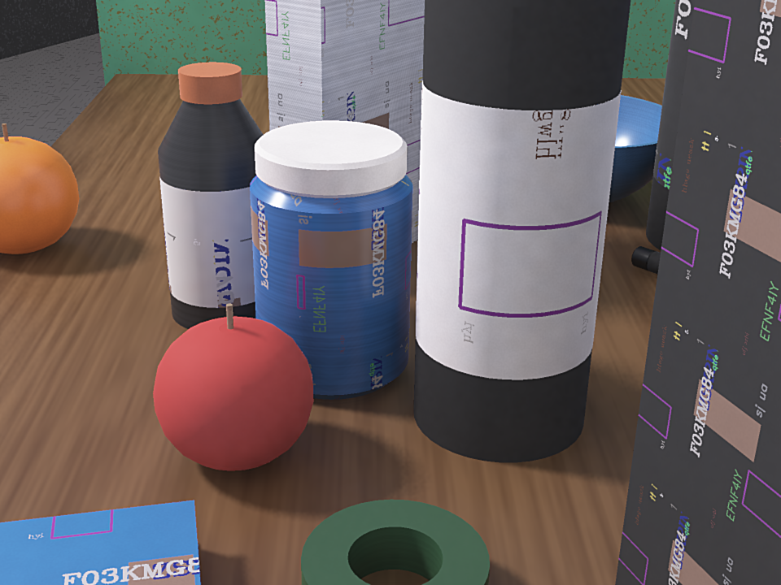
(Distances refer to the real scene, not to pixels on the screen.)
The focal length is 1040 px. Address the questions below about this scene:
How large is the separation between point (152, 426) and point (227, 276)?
0.313 ft

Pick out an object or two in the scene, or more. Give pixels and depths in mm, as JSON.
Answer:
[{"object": "bottle", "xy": [209, 196], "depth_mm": 500}]

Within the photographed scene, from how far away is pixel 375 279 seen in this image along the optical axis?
45.0 cm

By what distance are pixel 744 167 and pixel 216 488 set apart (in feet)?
0.795

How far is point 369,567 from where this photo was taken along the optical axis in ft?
1.209

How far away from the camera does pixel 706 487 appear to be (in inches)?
12.10

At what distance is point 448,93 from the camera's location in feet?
1.244

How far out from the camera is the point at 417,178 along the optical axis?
62.8 centimetres

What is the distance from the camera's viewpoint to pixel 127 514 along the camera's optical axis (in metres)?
0.367

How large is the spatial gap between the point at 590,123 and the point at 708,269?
103mm

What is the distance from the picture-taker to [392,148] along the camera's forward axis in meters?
0.446

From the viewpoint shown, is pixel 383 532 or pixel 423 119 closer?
pixel 383 532

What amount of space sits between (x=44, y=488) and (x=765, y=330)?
0.282m

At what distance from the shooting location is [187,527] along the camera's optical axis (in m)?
0.361

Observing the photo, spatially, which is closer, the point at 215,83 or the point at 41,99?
the point at 215,83

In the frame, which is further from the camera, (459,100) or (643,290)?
(643,290)

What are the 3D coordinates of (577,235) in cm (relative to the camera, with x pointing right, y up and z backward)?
(7.1, 2.2, -39.5)

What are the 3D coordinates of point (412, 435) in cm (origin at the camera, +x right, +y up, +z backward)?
(0.9, -6.2, -45.0)
